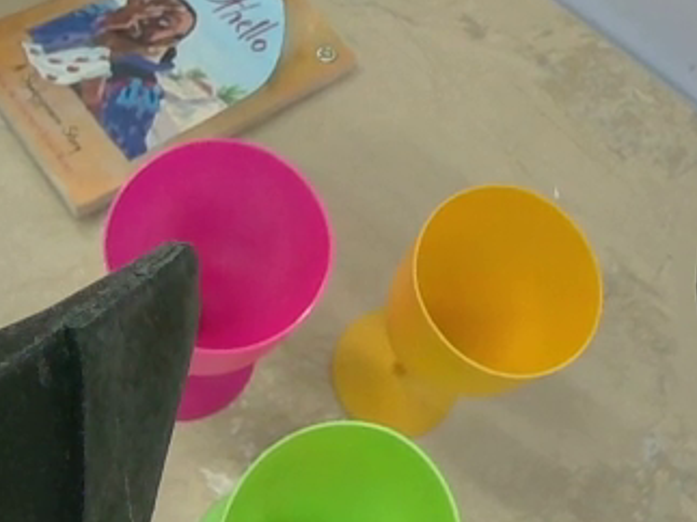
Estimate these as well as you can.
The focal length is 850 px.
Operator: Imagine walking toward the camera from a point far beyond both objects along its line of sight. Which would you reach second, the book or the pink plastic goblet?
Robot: the pink plastic goblet
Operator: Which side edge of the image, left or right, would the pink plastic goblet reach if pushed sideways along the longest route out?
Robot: right
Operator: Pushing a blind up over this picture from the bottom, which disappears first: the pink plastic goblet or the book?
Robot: the pink plastic goblet
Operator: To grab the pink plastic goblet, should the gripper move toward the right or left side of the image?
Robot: left
